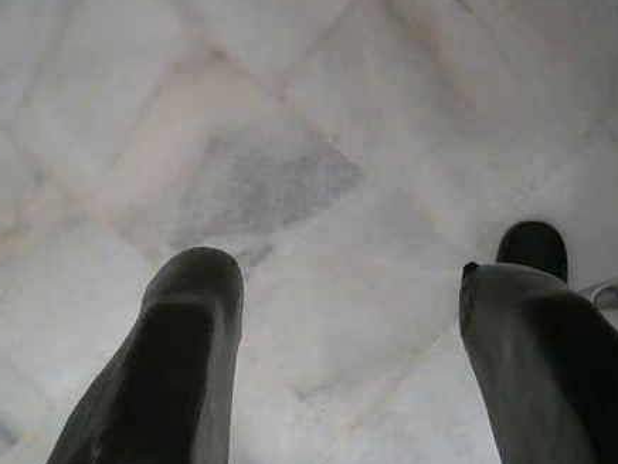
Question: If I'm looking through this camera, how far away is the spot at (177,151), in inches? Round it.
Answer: ~28 inches

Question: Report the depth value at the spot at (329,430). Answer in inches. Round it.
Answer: ~27 inches

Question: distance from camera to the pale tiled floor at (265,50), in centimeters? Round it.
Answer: ~68 centimeters

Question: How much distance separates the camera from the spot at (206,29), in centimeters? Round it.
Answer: ~69 centimeters

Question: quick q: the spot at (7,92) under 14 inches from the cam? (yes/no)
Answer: No

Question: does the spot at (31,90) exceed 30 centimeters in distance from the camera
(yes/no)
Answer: Yes

